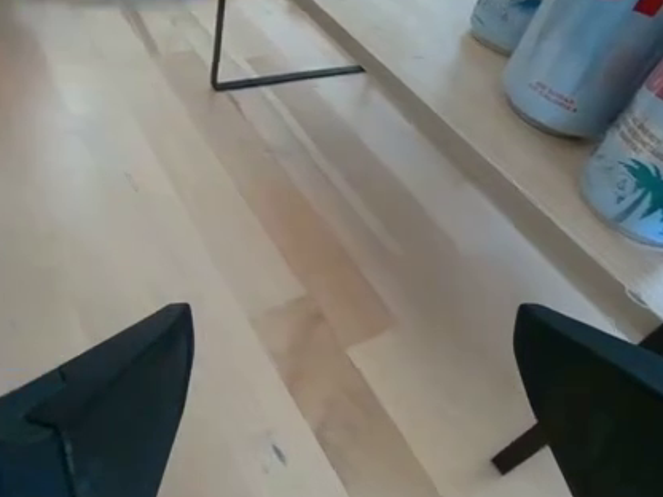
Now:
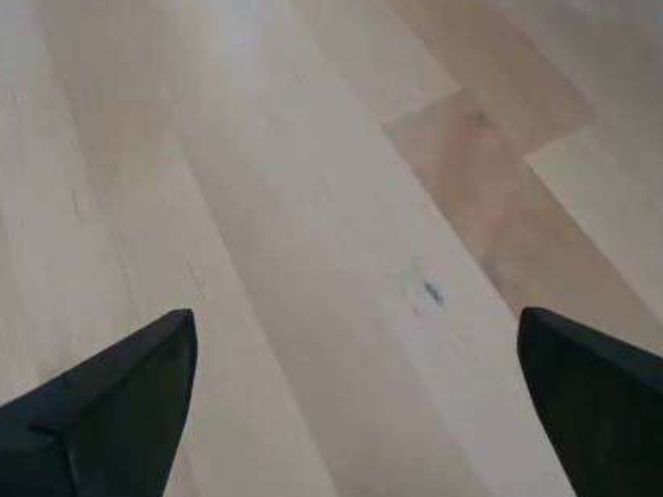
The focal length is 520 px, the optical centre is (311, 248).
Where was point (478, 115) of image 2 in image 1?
[318, 315]
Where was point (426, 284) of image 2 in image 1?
[274, 446]
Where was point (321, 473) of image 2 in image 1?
out of view
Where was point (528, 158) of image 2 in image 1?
[350, 351]
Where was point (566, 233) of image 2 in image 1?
[373, 409]
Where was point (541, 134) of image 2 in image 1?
[359, 334]
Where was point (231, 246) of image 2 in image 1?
hidden
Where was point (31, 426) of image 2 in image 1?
on the gripper
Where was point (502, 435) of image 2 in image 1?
out of view
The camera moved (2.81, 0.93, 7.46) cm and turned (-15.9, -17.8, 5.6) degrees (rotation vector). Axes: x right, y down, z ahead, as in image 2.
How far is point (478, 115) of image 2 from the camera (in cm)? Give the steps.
Match in image 1: (318, 315)
Lens distortion: small
With the camera's turn undone = (318, 315) rotated by (15.9, 17.8, -5.6) degrees = (487, 159)
Shift in y = 159 - 115 = 44 px
Pixels from centre = 159 - 248 = -89 px
Depth = (focal length · move down - pixels from centre · move ahead) / shift = (520 · 0.93 - (-89) · 7.46) / 44 = (483.6 - (-663.94)) / 44 = 1147.54 / 44 = 26.1 cm
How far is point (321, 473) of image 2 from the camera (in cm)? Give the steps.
Match in image 1: out of view, so can't triangulate
Depth ≈ 18.9 cm
